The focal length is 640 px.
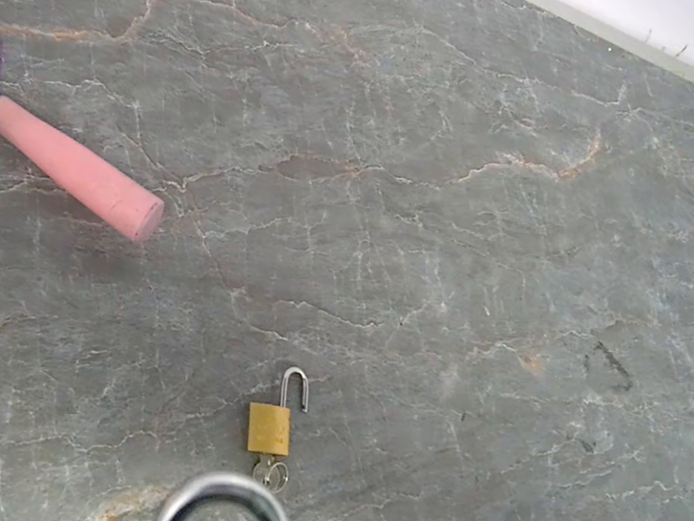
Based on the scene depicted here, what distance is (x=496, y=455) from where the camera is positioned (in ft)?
1.465

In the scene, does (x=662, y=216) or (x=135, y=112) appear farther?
(x=662, y=216)

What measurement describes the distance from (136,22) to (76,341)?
7.51 inches

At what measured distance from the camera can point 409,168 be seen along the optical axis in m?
0.474

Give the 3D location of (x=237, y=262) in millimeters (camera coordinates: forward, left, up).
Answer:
(377, 67, -1)

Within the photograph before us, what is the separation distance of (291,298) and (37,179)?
161 mm

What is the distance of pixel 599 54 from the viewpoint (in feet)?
2.106

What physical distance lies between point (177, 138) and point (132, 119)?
29 mm

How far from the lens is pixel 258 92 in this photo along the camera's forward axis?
0.420 m

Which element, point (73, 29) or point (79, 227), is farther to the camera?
point (73, 29)

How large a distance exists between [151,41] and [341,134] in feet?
0.457

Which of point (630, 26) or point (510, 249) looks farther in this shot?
point (630, 26)

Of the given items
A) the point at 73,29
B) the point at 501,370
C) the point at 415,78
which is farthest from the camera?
the point at 415,78

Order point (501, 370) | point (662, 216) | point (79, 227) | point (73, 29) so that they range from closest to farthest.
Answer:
point (79, 227), point (73, 29), point (501, 370), point (662, 216)

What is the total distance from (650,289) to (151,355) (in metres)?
0.424

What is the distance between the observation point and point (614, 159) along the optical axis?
609 millimetres

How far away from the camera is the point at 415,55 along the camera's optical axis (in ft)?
1.675

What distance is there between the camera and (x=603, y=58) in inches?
25.34

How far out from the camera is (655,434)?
0.537 m

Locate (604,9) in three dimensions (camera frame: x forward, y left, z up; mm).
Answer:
(662, -227, 216)

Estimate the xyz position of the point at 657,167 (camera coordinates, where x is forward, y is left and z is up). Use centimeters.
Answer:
(63.8, -26.2, 7.6)

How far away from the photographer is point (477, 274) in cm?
48.2

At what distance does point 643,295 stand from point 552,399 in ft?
0.465
